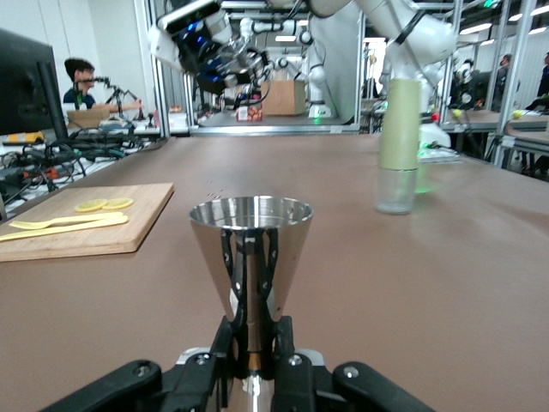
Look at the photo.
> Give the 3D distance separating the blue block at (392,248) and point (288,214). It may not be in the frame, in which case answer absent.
absent
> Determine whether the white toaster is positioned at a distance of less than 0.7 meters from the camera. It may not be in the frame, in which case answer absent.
absent
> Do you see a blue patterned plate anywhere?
no
